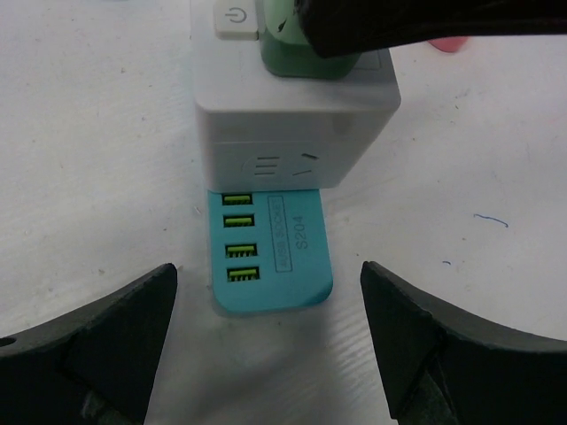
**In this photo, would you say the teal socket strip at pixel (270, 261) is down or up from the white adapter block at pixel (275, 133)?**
down

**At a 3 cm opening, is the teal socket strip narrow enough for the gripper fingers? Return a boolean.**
false

